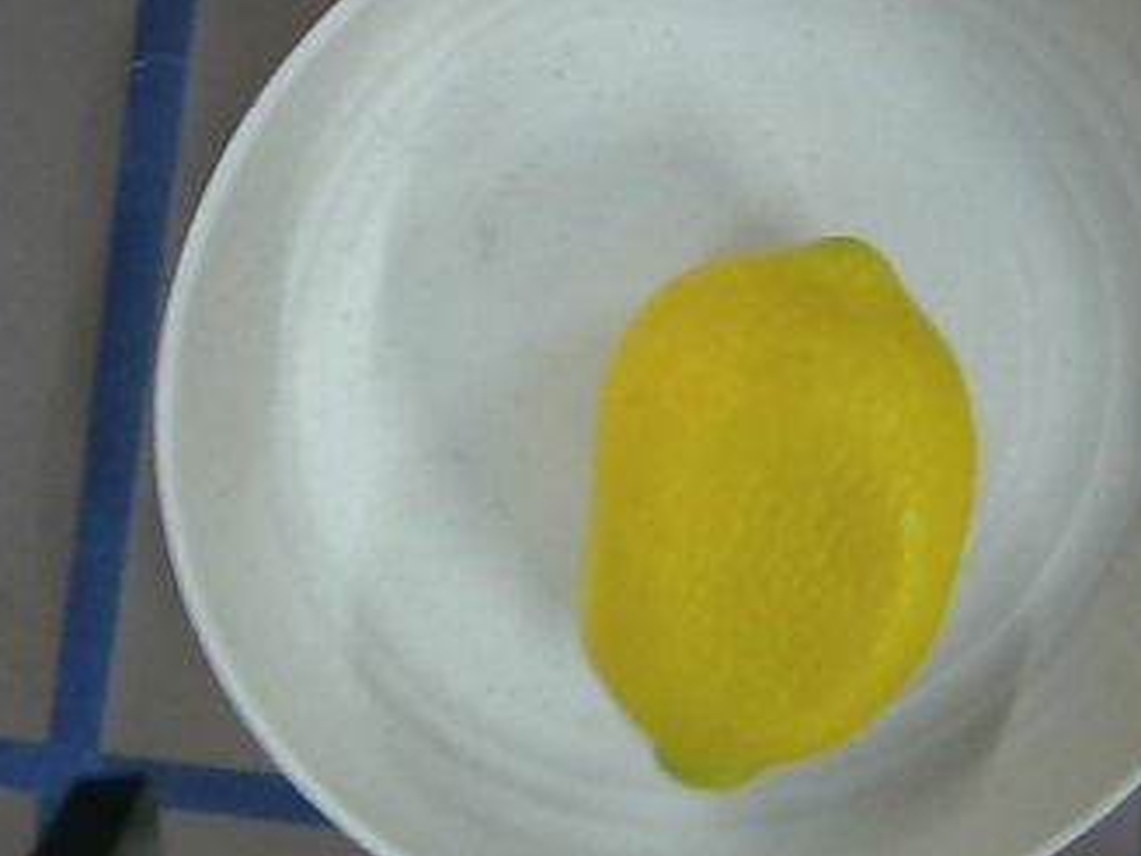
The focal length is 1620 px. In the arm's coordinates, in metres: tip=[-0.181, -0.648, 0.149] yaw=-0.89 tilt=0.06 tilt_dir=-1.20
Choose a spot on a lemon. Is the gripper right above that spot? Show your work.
Lemon: pixel (787, 443)
Spot straight below the gripper: (544, 442)
Error right in the image ≈ 0.032 m
Error up in the image ≈ 0.014 m
Image right, in the arm's axes = (cos(yaw), sin(yaw)) = (cos(-0.89), sin(-0.89)) = (0.629, -0.777)
Image up, in the arm's axes = (-sin(yaw), cos(yaw)) = (0.777, 0.629)
Move = error right × image right + error up × image up = 0.032 × (0.629, -0.777) + 0.014 × (0.777, 0.629) = (0.031, -0.016) m
Target = tip + move = (-0.181, -0.648) + (0.031, -0.016) = (-0.150, -0.664) m
Distance to move = √(0.031² + (-0.016)²) = 0.035 m
Lined up (within 0.02 m)? 0.035 ≥ 0.02, so no
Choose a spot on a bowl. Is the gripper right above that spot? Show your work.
Bowl: pixel (690, 46)
Spot straight below the gripper: (544, 442)
Error right in the image ≈ 0.026 m
Error up in the image ≈ 0.070 m
Image right, in the arm's axes = (cos(yaw), sin(yaw)) = (cos(-0.89), sin(-0.89)) = (0.629, -0.777)
Image up, in the arm's axes = (-sin(yaw), cos(yaw)) = (0.777, 0.629)
Move = error right × image right + error up × image up = 0.026 × (0.629, -0.777) + 0.070 × (0.777, 0.629) = (0.071, 0.024) m
Target = tip + move = (-0.181, -0.648) + (0.071, 0.024) = (-0.110, -0.624) m
Distance to move = √(0.071² + 0.024²) = 0.075 m
Lined up (within 0.02 m)? 0.075 ≥ 0.02, so no
